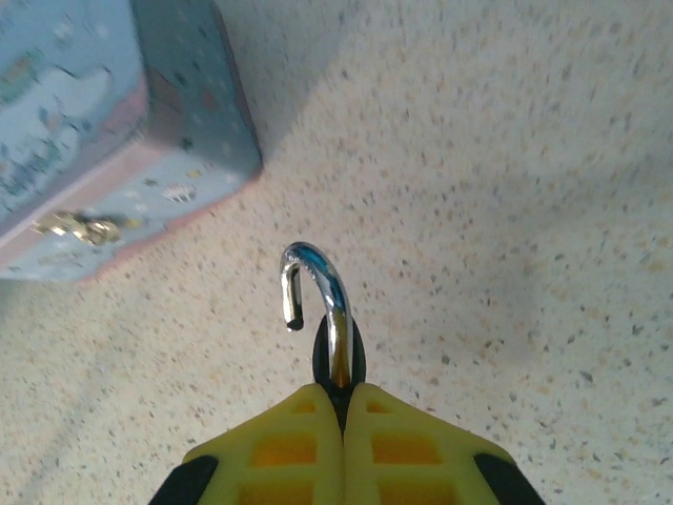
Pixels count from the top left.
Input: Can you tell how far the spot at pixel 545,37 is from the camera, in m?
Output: 0.164 meters
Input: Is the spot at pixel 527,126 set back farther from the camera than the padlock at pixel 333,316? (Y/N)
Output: Y
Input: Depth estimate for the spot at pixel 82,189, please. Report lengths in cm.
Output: 17.5 centimeters
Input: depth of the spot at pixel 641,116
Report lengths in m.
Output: 0.147 meters
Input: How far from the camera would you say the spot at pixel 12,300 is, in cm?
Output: 31.9 centimeters
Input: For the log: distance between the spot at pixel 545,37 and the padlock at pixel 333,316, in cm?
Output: 15.0 centimeters
